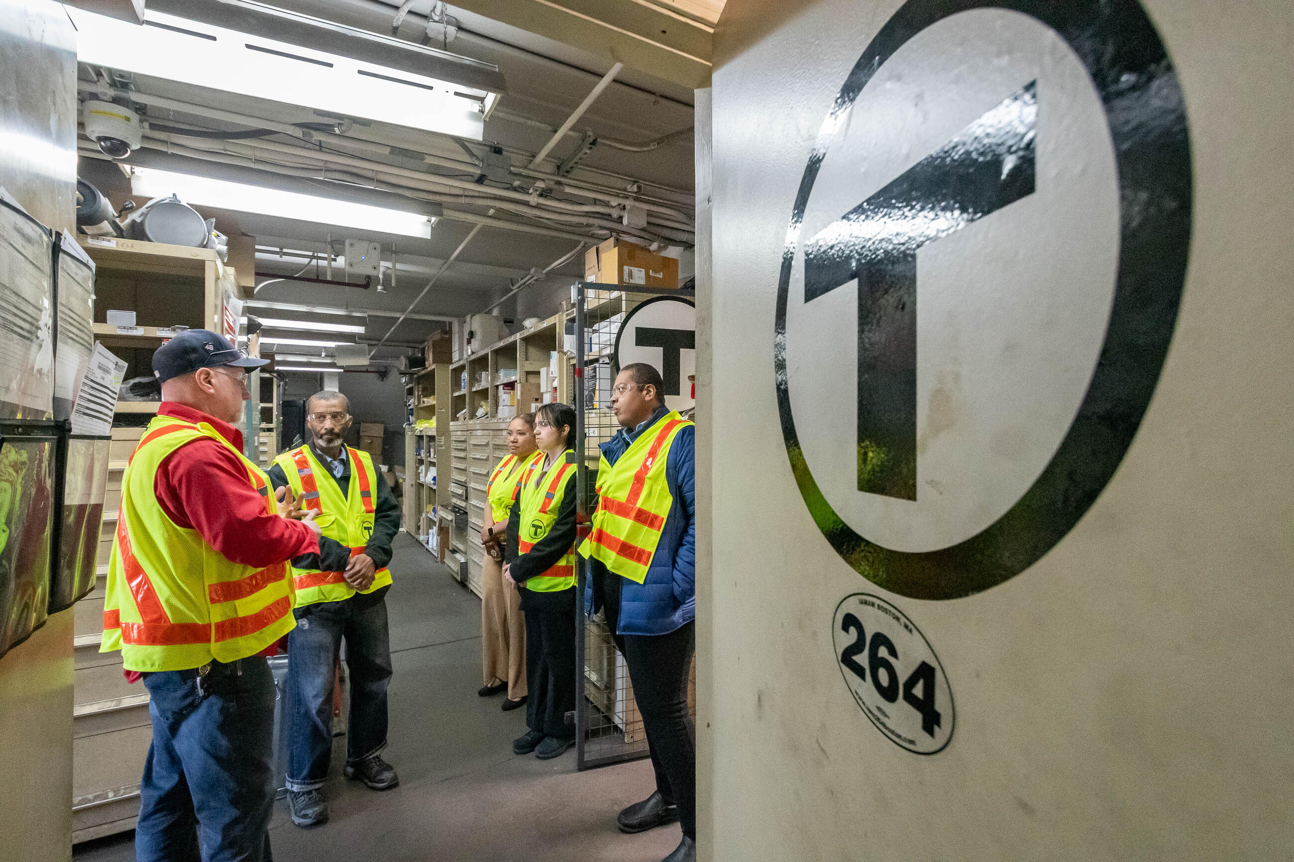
Question: For this photo, is the navy baseball cap at x=198, y=354 or the cardboard box at x=629, y=265 closer to the camera?
Answer: The navy baseball cap.

Question: What would a ruler say the navy baseball cap at x=198, y=354 is, lengthwise?
Answer: 28 cm.

Question: How far is the cardboard box at x=629, y=265 to the navy baseball cap at x=198, y=354?
Answer: 177 cm.

